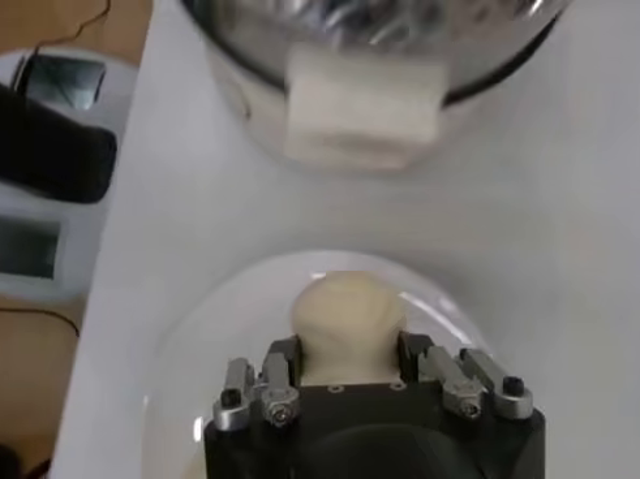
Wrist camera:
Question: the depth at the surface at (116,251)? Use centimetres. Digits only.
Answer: 39.9

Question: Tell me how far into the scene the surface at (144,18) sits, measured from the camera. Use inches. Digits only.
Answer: 49.7

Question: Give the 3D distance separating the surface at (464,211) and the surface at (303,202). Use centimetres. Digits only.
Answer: 16.1

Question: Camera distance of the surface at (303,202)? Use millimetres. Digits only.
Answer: 421

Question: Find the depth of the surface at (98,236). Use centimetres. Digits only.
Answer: 90.4

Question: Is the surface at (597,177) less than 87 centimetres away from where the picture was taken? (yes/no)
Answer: yes

